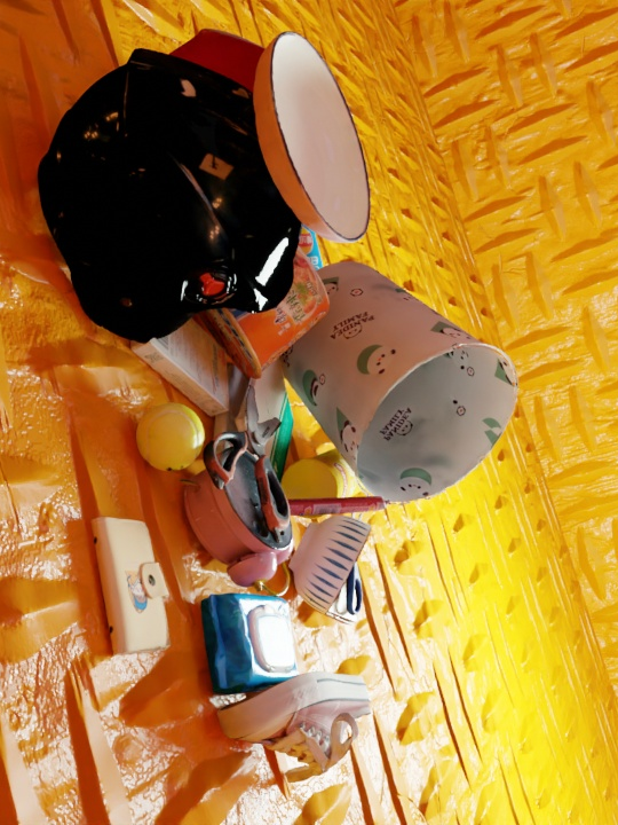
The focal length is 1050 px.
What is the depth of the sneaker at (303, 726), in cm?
102.8
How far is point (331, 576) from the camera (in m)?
1.317
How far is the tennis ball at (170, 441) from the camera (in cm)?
99.7
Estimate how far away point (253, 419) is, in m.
1.247
